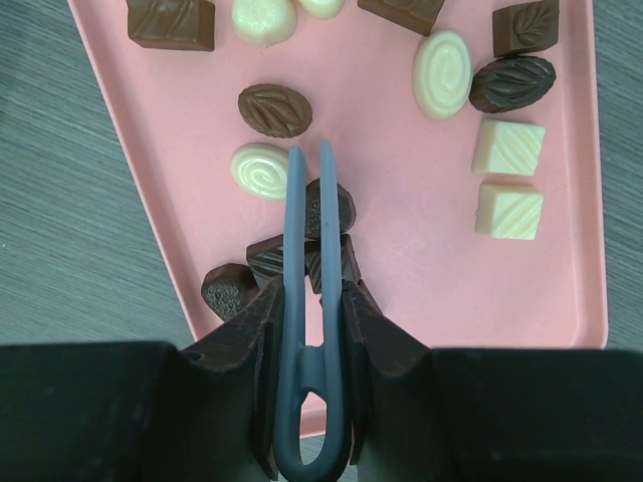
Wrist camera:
**Should a hand pushing the brown chocolate near (159, 24) toward the gripper rest on its left side, camera's view?
A: yes B: no**
A

**Suppose the image were accidentally flipped left-to-right. On which side of centre would the brown chocolate near (159, 24) then be, right or left?
A: right B: left**
A

